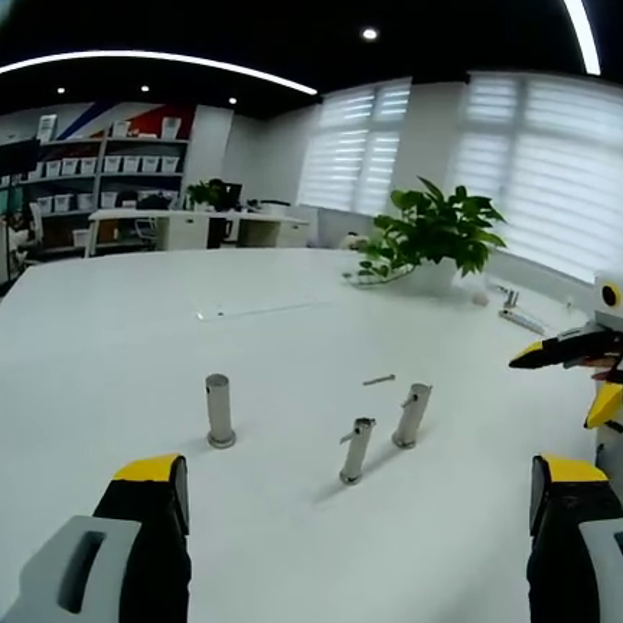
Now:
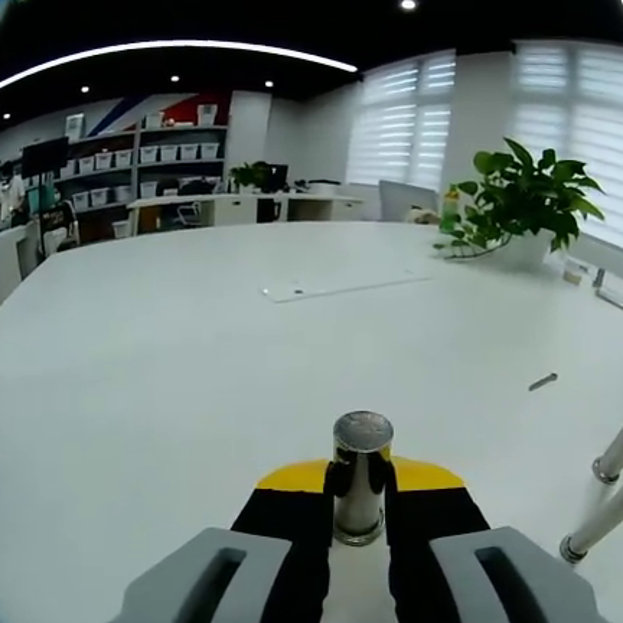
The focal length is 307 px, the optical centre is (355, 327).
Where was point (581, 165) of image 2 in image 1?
[489, 199]
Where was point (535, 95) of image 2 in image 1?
[482, 125]
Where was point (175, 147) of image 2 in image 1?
[137, 158]
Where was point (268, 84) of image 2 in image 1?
[232, 101]
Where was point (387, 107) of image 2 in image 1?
[341, 131]
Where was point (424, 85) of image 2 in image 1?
[378, 112]
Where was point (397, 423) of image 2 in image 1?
[256, 395]
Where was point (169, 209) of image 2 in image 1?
[127, 222]
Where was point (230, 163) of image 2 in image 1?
[187, 179]
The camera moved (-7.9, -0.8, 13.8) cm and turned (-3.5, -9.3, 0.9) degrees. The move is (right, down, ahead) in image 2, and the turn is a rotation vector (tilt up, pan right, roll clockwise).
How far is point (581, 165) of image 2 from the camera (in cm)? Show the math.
Match in image 1: (489, 199)
Lens distortion: too large to triangulate
Depth by eye ≈ 54.6 cm
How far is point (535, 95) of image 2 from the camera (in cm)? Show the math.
Match in image 1: (482, 125)
Lens distortion: too large to triangulate
Depth by eye ≈ 168.9 cm
